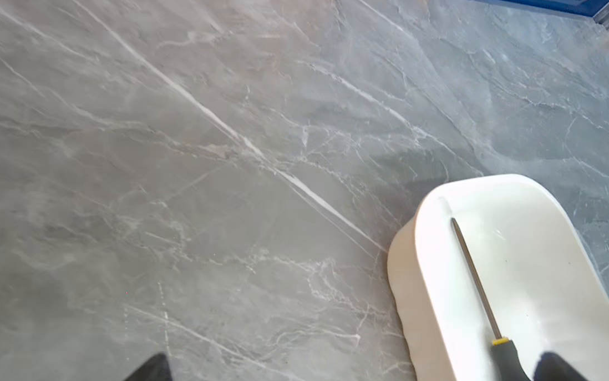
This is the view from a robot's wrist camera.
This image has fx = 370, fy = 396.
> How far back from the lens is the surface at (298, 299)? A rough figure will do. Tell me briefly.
Looks like 27 cm.
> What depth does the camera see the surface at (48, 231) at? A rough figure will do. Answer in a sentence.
I'd estimate 25 cm.
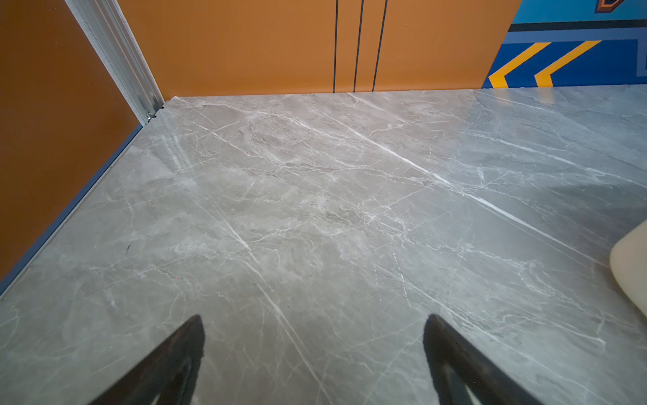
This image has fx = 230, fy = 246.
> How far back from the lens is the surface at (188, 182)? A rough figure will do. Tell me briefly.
Looks like 26 cm.
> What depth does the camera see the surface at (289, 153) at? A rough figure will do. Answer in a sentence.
I'd estimate 29 cm.
